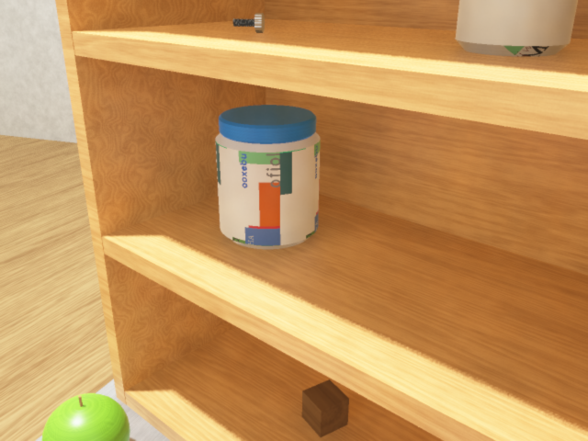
<question>Tell me the depth offset from pixel x=369, y=132 to pixel x=100, y=312.</question>
<answer>1.654 meters</answer>
<question>Is the cube seen at x=325, y=408 nearer than 0.8 meters to the camera or not? (Y/N)</question>
<answer>Y</answer>
<question>How much distance separates the camera from pixel x=511, y=210?</question>
<answer>0.461 meters</answer>
